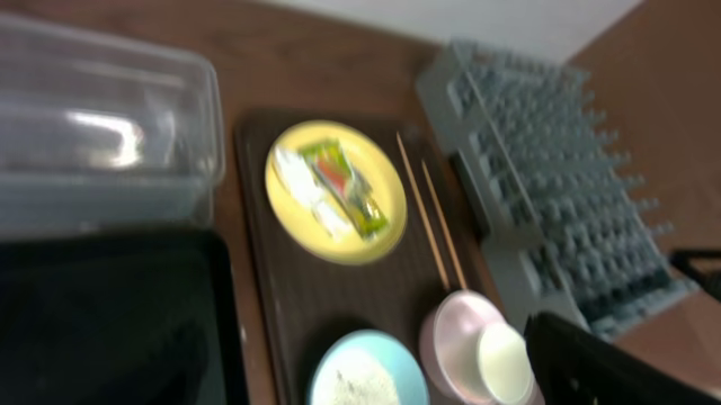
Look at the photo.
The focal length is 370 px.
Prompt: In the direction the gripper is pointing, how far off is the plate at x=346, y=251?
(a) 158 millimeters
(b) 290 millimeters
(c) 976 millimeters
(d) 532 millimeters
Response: (b)

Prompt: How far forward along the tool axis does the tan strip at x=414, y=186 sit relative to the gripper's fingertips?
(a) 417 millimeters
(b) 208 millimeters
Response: (a)

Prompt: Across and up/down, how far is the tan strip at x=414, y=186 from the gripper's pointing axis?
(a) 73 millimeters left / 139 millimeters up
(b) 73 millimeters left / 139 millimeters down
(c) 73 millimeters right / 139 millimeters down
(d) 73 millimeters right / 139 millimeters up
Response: (c)

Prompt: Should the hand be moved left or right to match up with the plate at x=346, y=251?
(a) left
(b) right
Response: (a)

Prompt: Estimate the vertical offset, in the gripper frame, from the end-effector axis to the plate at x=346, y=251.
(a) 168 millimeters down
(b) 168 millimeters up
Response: (a)

